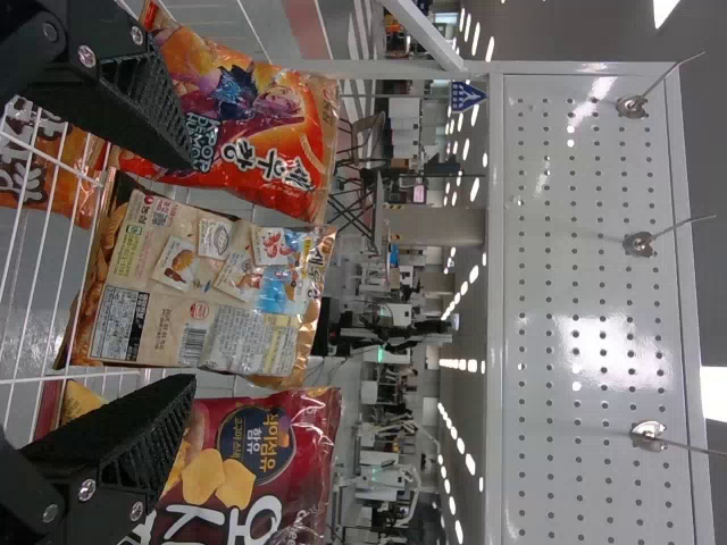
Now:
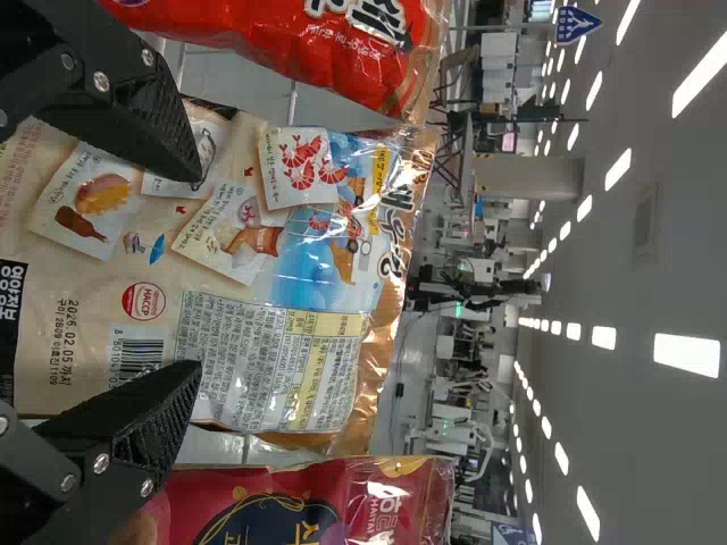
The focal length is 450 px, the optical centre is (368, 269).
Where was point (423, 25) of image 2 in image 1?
[319, 179]
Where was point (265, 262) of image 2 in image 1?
[254, 291]
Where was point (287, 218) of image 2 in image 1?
[264, 270]
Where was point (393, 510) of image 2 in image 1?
[313, 413]
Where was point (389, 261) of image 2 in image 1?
[311, 291]
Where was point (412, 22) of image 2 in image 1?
[314, 178]
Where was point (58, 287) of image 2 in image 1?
[163, 303]
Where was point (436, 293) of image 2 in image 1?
[356, 337]
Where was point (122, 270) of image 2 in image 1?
[191, 296]
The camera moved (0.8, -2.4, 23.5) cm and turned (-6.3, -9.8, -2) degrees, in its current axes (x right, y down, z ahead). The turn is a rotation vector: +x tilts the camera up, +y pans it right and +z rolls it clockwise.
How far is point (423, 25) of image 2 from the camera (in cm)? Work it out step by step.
Same point in image 1: (319, 179)
Lens distortion: small
With the camera's turn undone = (319, 179) rotated by (6.3, 9.8, 2) degrees = (400, 126)
Shift in y = 126 - 25 = 101 px
Pixels from centre = 126 - 269 = -143 px
Depth = (focal length * move down - pixels from centre * move ahead) / shift = (450 * (-2.4) - (-143) * 23.5) / 101 = (-1080 - (-3360.5)) / 101 = 2280.5 / 101 = 22.6 cm
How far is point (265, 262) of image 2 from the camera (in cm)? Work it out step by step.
Same point in image 1: (254, 291)
Lens distortion: small
With the camera's turn undone = (254, 291) rotated by (6.3, 9.8, 2) degrees = (333, 239)
Shift in x = 333 - 265 = 68 px
Pixels from centre = 333 - 368 = -35 px
Depth = (focal length * move right - pixels from centre * move ahead) / shift = (450 * 0.8 - (-35) * 23.5) / 68 = (360 - (-822.5)) / 68 = 1182.5 / 68 = 17.4 cm
